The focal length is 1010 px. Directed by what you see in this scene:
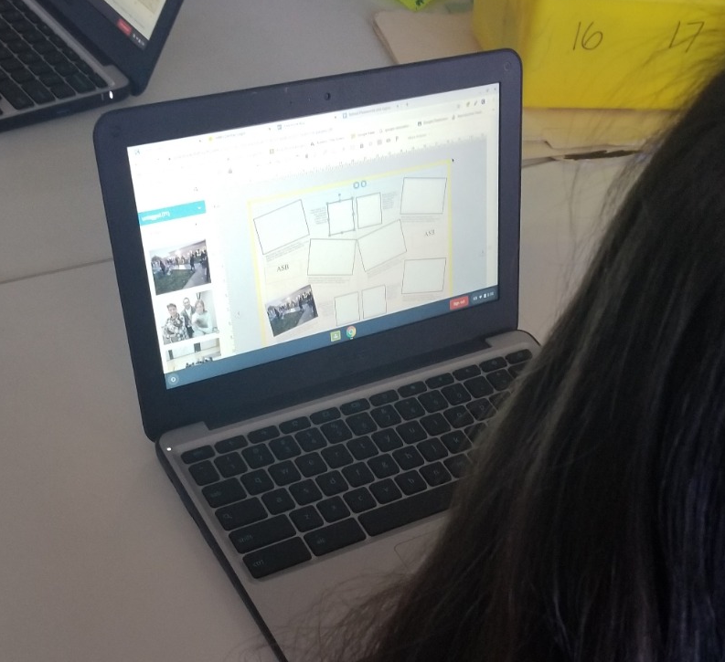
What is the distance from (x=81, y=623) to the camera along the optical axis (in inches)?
23.1

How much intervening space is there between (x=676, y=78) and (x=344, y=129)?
0.85ft

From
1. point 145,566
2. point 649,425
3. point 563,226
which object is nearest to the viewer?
point 649,425

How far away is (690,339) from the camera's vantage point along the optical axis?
348 millimetres

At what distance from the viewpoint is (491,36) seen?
1037 mm

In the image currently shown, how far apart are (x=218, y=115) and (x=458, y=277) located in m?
0.22

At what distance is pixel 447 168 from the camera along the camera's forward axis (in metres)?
0.72

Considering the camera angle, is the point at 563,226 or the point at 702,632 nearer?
the point at 702,632

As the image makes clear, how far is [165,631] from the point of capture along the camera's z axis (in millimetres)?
587

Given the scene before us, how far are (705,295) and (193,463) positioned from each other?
401 millimetres

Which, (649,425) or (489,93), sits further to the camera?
(489,93)

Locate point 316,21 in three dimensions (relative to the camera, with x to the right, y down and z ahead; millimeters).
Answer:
(-50, -342, 1096)

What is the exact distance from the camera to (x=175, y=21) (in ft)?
3.29

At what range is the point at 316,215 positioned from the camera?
688 mm

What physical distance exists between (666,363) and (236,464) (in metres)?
0.37

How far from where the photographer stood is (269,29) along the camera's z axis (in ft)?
3.55

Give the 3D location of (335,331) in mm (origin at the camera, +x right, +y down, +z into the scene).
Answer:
(-19, 0, 719)

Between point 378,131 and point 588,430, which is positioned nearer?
point 588,430

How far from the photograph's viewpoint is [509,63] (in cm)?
72

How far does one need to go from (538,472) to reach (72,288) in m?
0.50

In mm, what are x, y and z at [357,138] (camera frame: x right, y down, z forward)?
(-3, -132, 684)

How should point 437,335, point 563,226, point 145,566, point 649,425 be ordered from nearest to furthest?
1. point 649,425
2. point 145,566
3. point 437,335
4. point 563,226

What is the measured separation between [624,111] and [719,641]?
0.75m
